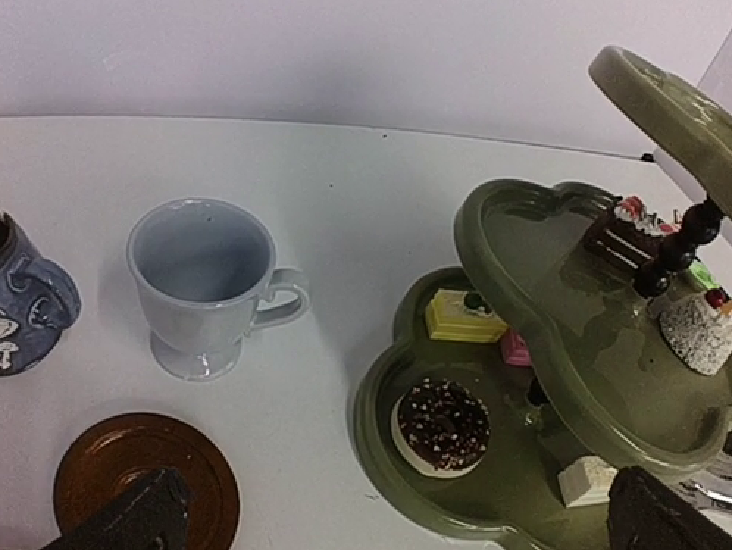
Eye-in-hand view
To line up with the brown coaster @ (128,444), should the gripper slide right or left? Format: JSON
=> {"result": "left"}
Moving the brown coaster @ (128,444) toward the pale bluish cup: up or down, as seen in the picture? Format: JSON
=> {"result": "up"}
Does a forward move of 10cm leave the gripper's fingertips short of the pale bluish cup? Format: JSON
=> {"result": true}
